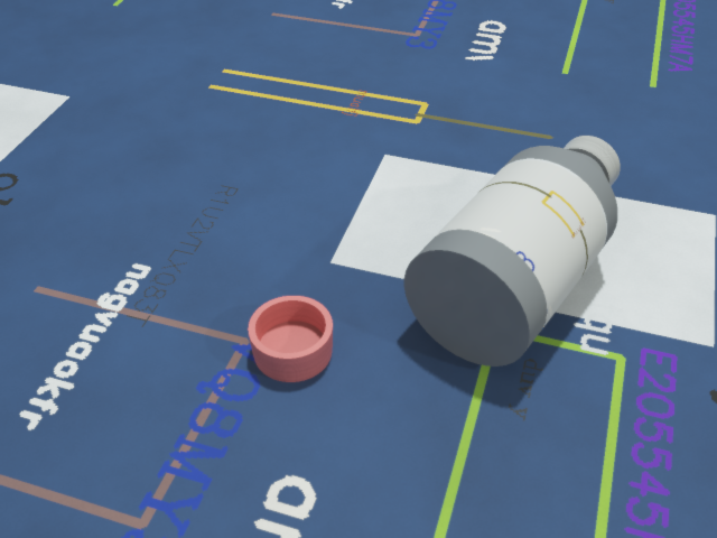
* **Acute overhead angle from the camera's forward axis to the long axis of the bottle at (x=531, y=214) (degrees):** 37
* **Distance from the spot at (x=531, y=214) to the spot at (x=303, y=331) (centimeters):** 11
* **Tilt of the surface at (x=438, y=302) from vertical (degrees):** 0
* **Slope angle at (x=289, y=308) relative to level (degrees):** 89
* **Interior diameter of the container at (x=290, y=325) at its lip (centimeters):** 3
